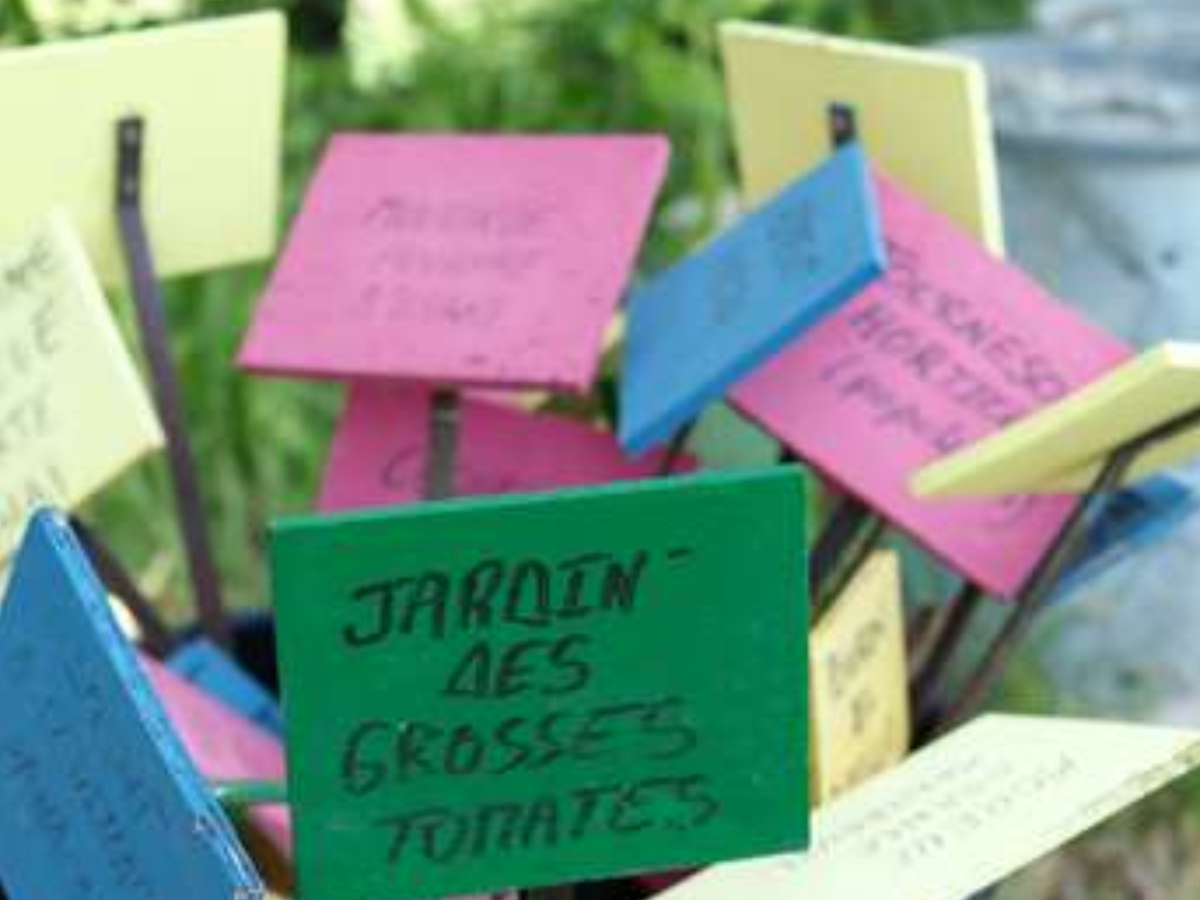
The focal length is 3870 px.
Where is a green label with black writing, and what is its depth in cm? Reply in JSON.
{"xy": [547, 688], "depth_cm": 136.3}
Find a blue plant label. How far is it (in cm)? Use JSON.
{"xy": [746, 295], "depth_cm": 163.6}
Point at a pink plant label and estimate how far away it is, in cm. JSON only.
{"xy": [932, 386], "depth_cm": 167.1}
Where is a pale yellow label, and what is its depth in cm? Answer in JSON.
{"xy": [928, 835], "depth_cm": 147.1}
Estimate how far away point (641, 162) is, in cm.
174.3
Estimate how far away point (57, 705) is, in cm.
143.3
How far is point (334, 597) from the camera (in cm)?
132.4
